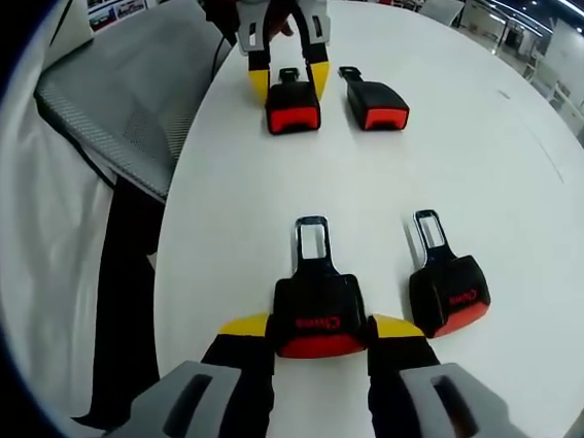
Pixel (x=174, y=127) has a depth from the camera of 0.235 m.
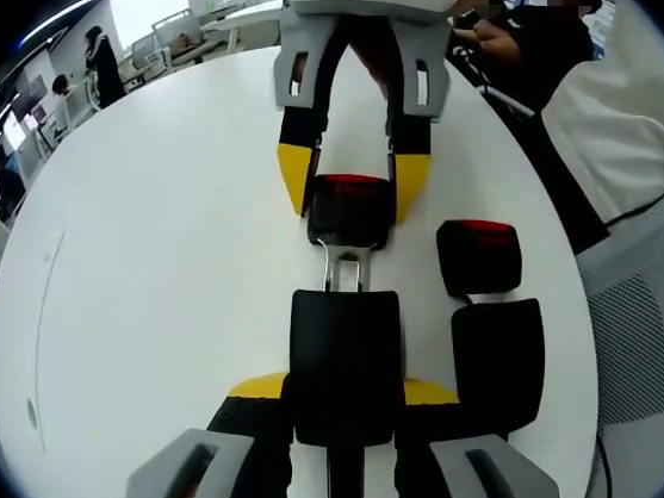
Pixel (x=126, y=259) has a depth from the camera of 0.155 m.
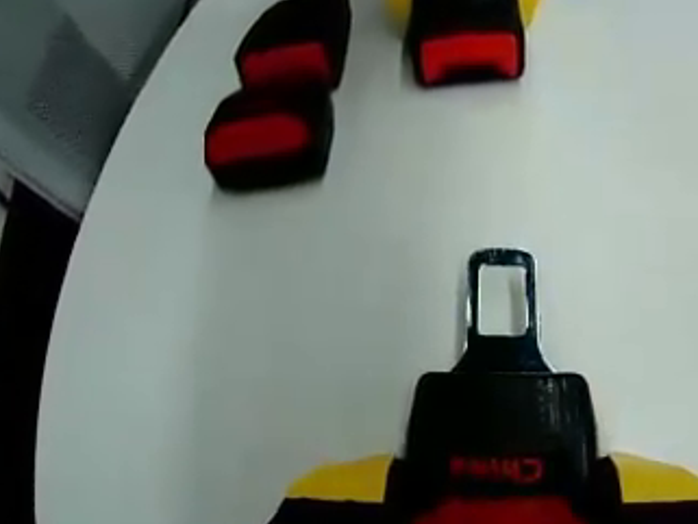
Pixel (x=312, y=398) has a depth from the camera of 0.145 m.
